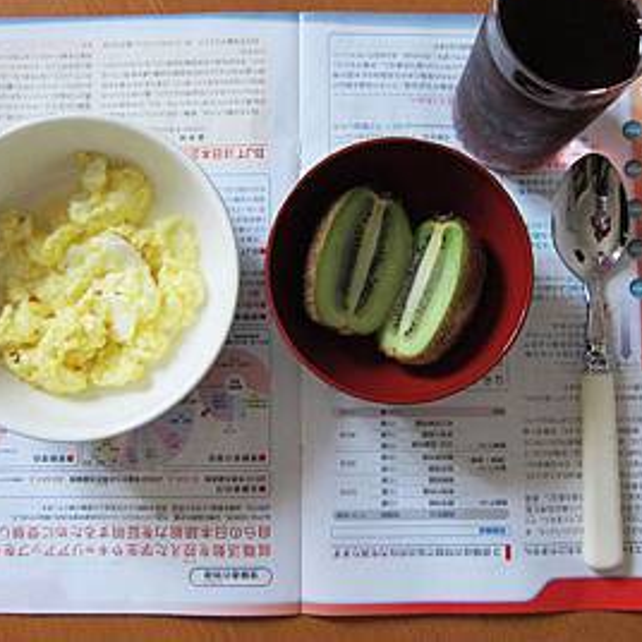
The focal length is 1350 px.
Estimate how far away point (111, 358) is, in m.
0.625
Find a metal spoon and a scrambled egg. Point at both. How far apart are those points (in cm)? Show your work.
Metal spoon: pixel (595, 259), depth ≈ 65.1 cm
Scrambled egg: pixel (94, 283), depth ≈ 63.1 cm
Gap in the image plane ≈ 23.8 cm
Depth gap = 65.1 − 63.1 = 2.0 cm
Total distance = √(gap in the image plane² + depth gap²) = √(23.8² + 2.0²) = 23.9 cm
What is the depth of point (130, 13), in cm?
67.6
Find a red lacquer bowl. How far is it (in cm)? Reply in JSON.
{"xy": [420, 200], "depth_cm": 64.5}
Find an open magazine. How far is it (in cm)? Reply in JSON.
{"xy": [262, 415], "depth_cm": 65.2}
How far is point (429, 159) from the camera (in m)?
0.630
